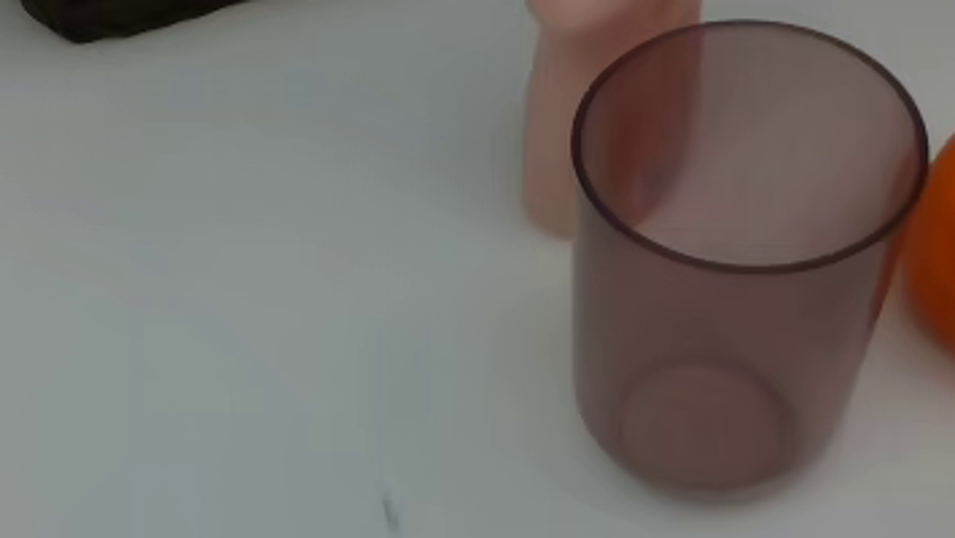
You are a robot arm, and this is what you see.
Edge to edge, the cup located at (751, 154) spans 0.07m.
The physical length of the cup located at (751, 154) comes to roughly 0.11m.
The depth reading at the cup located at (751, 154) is 0.38m.
